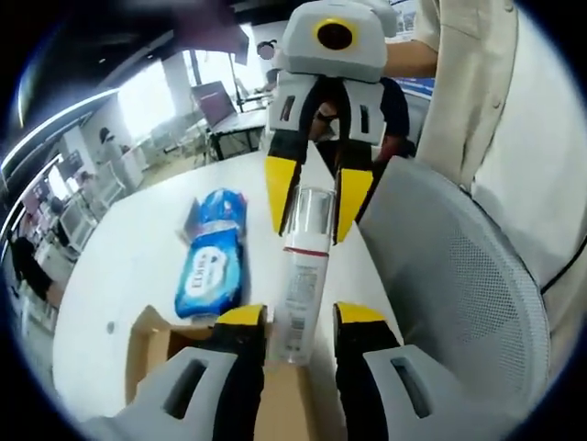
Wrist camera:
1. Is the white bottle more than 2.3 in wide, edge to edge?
no
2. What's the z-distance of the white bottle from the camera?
approx. 4.3 in
